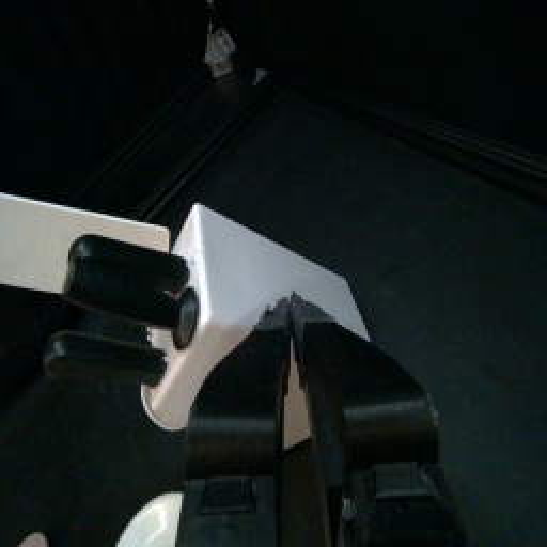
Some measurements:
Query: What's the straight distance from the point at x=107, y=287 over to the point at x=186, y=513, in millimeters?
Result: Close to 89 millimeters.
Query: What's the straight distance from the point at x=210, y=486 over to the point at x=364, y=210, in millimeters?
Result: Close to 289 millimeters.
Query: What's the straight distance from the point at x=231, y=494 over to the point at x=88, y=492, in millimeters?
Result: Close to 290 millimeters.
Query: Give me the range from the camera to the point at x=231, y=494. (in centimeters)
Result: Roughly 6.9 centimeters from the viewpoint.
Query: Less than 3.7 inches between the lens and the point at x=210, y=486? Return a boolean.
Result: True
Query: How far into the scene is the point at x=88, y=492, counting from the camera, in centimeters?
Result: About 29.0 centimeters.
